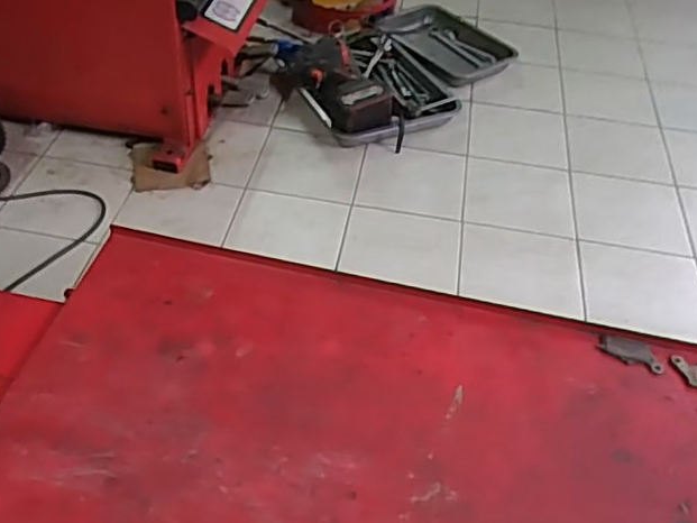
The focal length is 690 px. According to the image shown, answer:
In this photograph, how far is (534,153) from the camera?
1361mm

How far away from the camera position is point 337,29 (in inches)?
58.56

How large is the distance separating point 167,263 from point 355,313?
242mm

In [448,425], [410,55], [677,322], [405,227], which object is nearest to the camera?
[448,425]

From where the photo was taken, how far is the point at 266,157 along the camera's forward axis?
1.297 meters

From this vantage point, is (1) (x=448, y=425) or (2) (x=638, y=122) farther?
(2) (x=638, y=122)

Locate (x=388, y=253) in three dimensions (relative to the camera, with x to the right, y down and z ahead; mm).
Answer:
(67, -14, 1157)

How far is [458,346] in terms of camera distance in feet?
2.631

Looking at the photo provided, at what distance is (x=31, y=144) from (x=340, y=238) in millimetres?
619

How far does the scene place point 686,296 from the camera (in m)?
1.130

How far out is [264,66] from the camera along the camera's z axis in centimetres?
148.8

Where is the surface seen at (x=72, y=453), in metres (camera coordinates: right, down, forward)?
(-0.272, 0.190, 0.668)

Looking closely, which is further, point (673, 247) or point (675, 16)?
point (675, 16)

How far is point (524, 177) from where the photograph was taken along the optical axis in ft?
4.298

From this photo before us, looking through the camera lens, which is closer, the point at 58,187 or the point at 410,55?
the point at 58,187

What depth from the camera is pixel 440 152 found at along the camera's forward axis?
4.422 feet

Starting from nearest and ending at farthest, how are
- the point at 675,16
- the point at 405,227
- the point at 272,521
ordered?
the point at 272,521, the point at 405,227, the point at 675,16

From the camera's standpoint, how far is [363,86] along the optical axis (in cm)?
130.0

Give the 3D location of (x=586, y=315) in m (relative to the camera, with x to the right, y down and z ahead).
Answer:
(0.366, 0.084, 1.084)

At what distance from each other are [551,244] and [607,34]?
0.757 meters

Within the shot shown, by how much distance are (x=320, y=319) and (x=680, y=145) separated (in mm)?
957

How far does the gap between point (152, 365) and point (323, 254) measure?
1.471 ft

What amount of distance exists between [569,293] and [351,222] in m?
0.373
